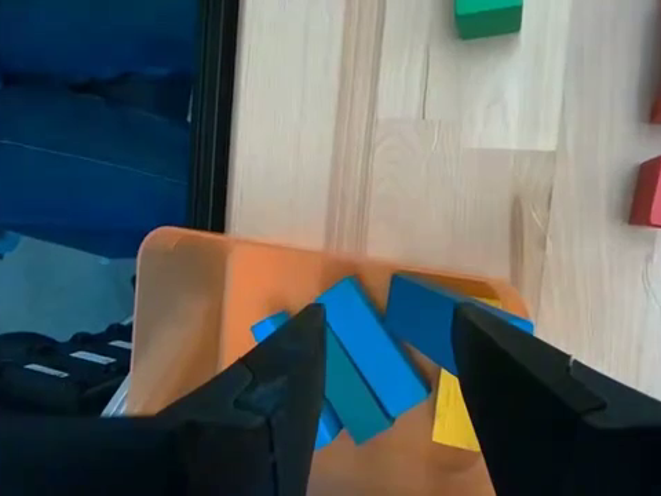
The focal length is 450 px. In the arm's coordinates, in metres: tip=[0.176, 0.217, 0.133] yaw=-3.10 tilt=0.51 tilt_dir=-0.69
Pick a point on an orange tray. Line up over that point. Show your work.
Orange tray: at (190, 317)
Going straight down, the gripper lands at: (472, 278)
Error right in the image ≈ -0.159 m
Error up in the image ≈ -0.026 m
Image right, in the arm's axes = (cos(yaw), sin(yaw)) = (cos(-3.10), sin(-3.10)) = (-0.999, -0.042)
Image up, in the arm's axes = (-sin(yaw), cos(yaw)) = (0.042, -0.999)
Move = error right * image right + error up * image up = -0.159 * (-0.999, -0.042) + (-0.026) * (0.042, -0.999) = (0.158, 0.033) m
Goal = tip + move = (0.176, 0.217) + (0.158, 0.033) = (0.334, 0.250) m
Distance to move = sqrt(0.158^2 + 0.033^2) = 0.161 m
Lined up before moving (within 0.02 m)? 0.161 >= 0.02, so no
